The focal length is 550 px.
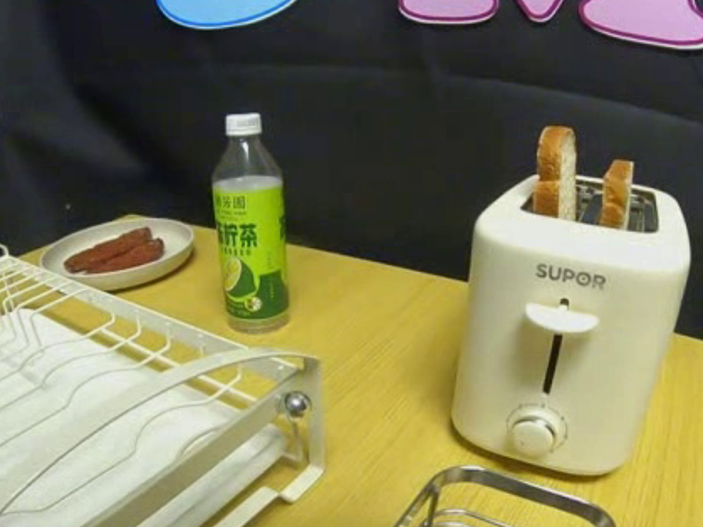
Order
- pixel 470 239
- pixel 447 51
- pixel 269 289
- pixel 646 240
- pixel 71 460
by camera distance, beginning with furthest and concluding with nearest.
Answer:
pixel 470 239, pixel 447 51, pixel 269 289, pixel 71 460, pixel 646 240

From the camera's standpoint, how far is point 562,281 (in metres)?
0.258

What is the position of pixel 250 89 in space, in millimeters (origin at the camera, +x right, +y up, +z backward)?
(-135, 276, -711)

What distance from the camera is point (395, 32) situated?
59.8cm

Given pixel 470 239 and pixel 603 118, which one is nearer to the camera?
pixel 603 118

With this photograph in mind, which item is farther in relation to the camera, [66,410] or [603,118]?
[603,118]

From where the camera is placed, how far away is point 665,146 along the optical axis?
51.8 centimetres

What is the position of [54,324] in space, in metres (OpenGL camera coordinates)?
(-0.291, -0.060, -0.481)

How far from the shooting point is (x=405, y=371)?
1.392ft

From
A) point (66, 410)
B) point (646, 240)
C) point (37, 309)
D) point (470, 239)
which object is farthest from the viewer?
point (470, 239)

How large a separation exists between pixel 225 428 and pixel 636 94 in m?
0.546

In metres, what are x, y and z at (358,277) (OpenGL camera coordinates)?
(0.007, -0.018, -0.609)

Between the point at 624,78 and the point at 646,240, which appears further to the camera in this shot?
the point at 624,78

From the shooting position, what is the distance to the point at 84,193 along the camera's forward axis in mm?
958

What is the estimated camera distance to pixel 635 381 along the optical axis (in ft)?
0.856

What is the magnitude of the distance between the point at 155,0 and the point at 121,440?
731 millimetres

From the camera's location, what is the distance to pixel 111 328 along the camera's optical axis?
1.570 feet

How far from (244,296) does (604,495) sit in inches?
13.29

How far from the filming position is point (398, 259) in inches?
28.02

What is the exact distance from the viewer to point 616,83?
51.6 cm

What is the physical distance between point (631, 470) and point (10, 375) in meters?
0.488

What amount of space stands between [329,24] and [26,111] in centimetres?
66.6

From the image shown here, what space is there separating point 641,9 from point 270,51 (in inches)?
18.00
